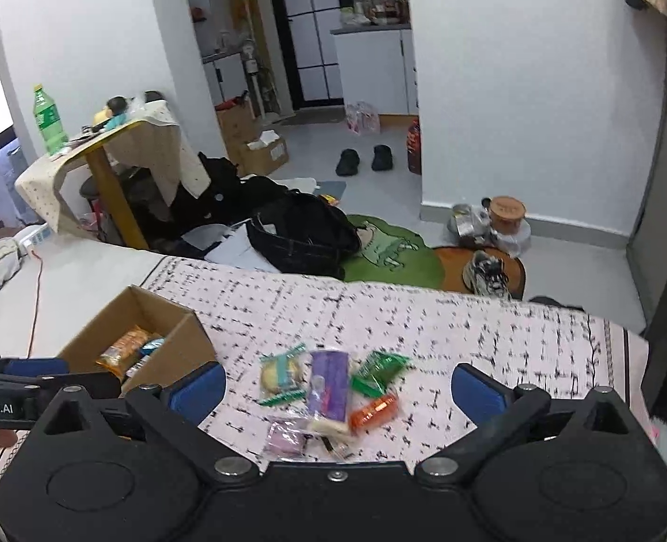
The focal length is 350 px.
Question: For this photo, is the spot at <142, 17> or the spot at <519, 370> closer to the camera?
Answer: The spot at <519, 370> is nearer.

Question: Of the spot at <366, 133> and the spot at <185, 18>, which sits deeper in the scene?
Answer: The spot at <366, 133>, I'd say.

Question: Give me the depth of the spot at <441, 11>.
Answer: The camera is 0.88 metres from the spot at <441, 11>.

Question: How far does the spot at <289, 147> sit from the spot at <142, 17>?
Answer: About 1.39 metres apart.

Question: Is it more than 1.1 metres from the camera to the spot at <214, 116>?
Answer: Yes.

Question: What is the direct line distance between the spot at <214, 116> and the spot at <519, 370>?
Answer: I'd say 1.90 metres.

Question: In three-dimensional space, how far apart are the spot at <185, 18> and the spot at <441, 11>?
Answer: Straight line: 1.29 metres.

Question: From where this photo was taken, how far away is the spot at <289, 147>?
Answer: 2.36 metres or so.

